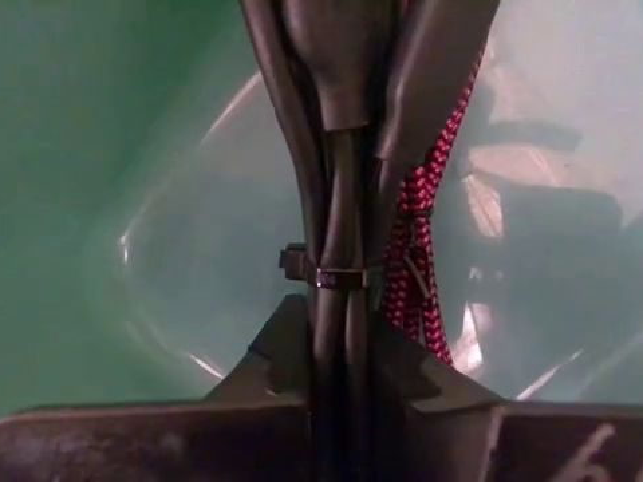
- depth to the surface at (378, 137): 0.071 meters.
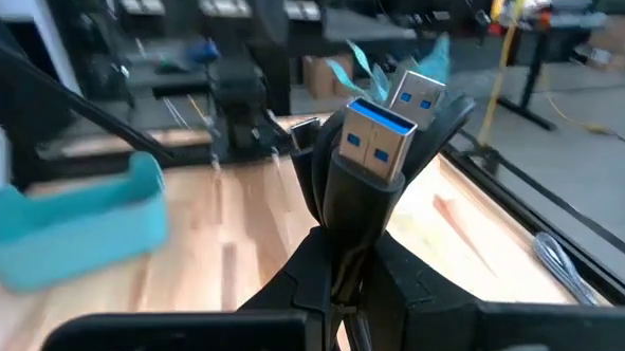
- depth to the surface at (233, 117): 0.601 meters.
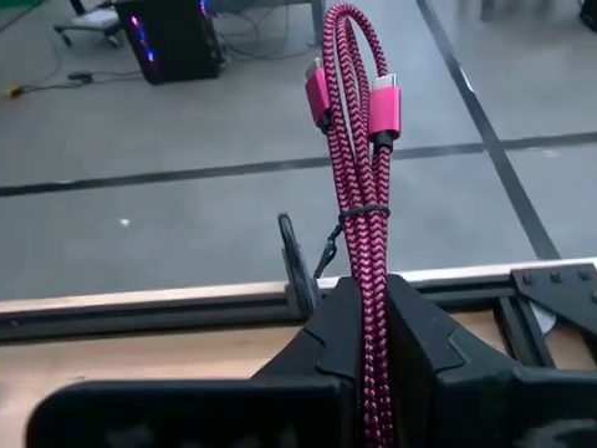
- depth to the surface at (418, 102): 1.966 meters.
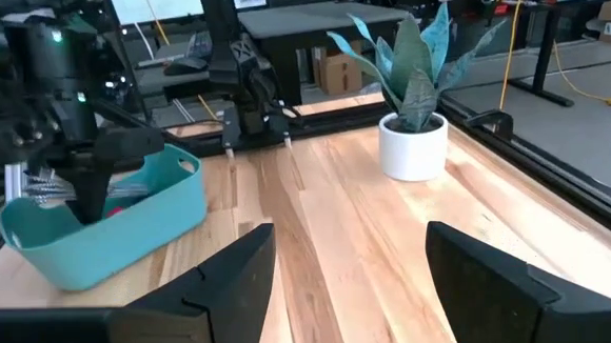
- depth to the tray at pixel (116, 229): 0.369 meters.
